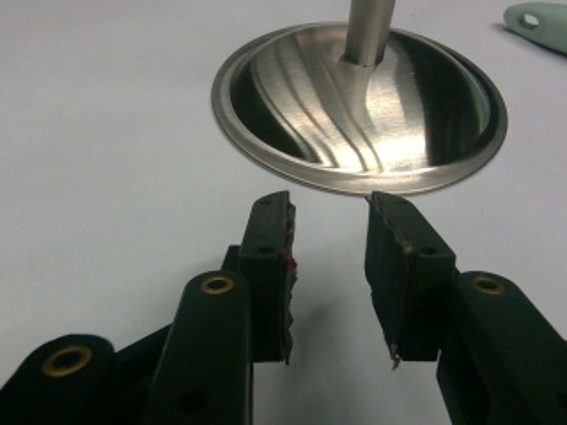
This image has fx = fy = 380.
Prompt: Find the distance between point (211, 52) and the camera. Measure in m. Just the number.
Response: 0.222

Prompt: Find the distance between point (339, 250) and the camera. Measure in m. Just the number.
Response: 0.134

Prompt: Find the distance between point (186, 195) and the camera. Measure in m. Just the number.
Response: 0.151

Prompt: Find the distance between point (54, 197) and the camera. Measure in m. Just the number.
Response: 0.150

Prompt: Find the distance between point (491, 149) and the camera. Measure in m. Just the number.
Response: 0.167

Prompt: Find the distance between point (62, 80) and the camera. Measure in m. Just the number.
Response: 0.202

